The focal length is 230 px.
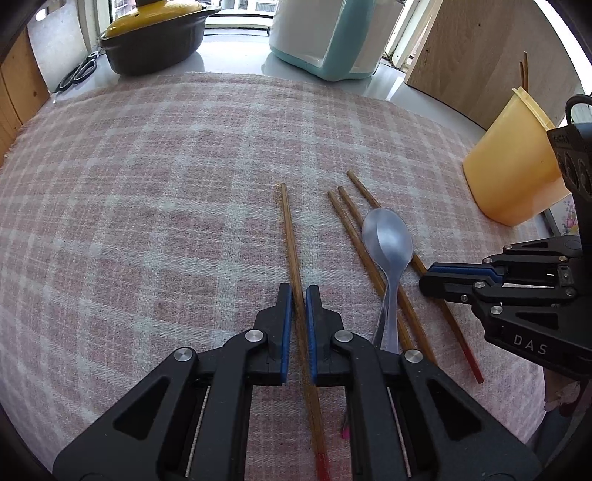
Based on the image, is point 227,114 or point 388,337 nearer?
point 388,337

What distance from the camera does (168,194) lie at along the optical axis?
135 mm

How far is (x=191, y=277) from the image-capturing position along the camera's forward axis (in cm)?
11.8

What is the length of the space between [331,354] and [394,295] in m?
0.077

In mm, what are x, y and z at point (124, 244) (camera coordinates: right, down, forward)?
(-110, 6, 115)

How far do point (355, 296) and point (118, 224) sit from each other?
0.163 meters

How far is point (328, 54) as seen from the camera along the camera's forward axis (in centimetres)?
18.0

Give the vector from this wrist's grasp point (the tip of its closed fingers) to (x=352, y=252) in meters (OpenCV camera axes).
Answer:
(0.036, -0.023, 0.015)

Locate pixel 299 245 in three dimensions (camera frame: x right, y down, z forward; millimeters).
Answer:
(2, 7, 140)

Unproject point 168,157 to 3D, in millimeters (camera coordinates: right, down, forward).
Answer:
(-98, -59, 147)

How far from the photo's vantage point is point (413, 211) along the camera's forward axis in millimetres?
173

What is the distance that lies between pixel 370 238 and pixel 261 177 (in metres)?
0.085

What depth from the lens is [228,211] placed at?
140 millimetres

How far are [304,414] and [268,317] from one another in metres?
0.068

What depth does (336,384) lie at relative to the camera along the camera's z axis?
67 mm

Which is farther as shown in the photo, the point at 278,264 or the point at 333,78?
the point at 333,78

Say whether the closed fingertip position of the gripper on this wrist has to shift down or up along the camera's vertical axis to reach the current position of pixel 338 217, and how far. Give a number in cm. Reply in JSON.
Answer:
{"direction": "up", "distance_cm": 4.6}

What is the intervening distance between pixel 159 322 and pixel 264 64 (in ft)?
0.994

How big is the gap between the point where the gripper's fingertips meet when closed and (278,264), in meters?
0.020

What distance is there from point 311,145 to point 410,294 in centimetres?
13.8

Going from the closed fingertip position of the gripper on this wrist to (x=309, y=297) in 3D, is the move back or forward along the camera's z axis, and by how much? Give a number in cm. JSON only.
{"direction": "back", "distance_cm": 2.1}

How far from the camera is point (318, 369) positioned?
0.218 feet

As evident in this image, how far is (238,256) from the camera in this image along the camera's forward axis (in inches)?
5.10

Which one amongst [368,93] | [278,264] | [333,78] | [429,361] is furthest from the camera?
[368,93]

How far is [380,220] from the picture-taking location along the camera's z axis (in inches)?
5.86

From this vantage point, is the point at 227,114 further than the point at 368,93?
No

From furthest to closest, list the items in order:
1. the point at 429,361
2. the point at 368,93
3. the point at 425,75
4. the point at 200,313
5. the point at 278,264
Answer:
the point at 425,75 → the point at 368,93 → the point at 278,264 → the point at 200,313 → the point at 429,361
